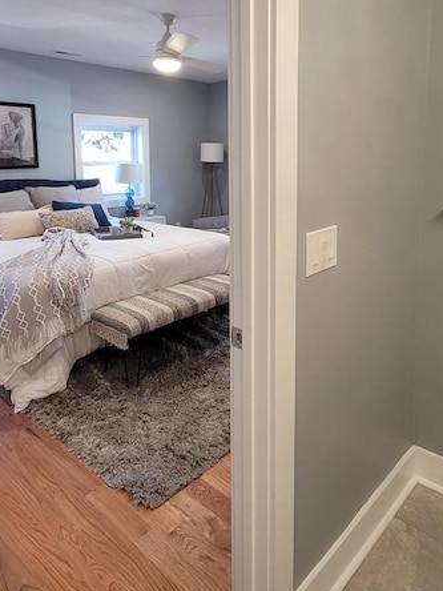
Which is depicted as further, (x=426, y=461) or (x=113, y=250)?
(x=113, y=250)

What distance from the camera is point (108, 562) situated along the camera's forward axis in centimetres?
176

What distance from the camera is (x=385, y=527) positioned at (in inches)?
74.4

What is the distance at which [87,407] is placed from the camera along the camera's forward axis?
2618 millimetres

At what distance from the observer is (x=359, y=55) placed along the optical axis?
1179 millimetres

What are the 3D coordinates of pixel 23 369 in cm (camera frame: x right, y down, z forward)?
(-115, 38, 266)

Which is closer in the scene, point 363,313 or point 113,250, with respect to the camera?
point 363,313

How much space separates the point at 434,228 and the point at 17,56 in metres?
4.37

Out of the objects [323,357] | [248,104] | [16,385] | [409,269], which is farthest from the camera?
[16,385]

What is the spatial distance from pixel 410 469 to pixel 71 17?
142 inches

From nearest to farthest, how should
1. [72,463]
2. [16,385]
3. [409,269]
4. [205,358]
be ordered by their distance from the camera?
[409,269]
[72,463]
[16,385]
[205,358]

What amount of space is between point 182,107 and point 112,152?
52.3 inches

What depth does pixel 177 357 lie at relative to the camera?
3.15m

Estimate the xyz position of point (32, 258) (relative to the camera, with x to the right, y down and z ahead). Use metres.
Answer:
(-1.26, -0.28, 2.89)

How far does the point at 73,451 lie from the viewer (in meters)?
2.29

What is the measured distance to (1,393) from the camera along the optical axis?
2778mm

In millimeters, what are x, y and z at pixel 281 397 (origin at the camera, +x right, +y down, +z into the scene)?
(149, 236, 1197)

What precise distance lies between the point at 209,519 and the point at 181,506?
0.43 ft

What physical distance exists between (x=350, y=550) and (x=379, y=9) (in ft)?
5.81

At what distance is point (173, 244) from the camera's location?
3389 millimetres

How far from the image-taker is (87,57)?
437cm

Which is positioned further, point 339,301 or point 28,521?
point 28,521

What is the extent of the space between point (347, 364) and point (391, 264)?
1.37 feet
